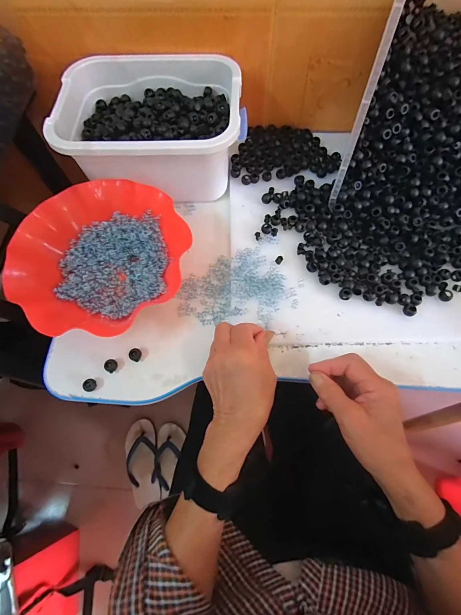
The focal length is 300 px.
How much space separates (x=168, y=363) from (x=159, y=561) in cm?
19.7

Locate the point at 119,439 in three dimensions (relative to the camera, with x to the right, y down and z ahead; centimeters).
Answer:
(-34.7, 41.3, 94.6)

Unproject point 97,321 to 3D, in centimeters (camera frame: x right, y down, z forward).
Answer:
(-17.2, 1.8, 39.3)

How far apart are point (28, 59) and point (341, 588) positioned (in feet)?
2.596

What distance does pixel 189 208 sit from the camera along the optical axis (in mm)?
486

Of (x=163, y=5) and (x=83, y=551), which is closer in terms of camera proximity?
(x=163, y=5)

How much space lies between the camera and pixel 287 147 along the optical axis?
50.0 centimetres

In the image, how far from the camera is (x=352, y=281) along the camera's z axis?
16.00 inches

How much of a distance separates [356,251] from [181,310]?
255mm

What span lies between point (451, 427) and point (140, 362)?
100.6 centimetres

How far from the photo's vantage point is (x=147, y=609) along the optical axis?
10.28 inches

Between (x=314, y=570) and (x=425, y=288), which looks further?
(x=425, y=288)

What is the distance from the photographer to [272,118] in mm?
533

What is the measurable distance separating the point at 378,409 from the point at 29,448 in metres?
1.071

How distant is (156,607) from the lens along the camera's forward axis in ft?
0.858

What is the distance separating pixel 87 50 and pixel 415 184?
0.522 metres

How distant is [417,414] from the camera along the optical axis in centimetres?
80.7

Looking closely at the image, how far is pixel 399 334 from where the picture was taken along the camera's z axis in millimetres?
392

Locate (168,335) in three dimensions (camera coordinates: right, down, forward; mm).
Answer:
(-83, 38, 404)

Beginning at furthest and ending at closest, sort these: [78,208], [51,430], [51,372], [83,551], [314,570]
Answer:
[51,430] → [83,551] → [78,208] → [51,372] → [314,570]

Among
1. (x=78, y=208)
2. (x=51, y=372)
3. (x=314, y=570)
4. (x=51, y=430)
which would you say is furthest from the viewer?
(x=51, y=430)

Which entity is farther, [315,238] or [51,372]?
[315,238]

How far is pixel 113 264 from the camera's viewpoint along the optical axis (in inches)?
17.12
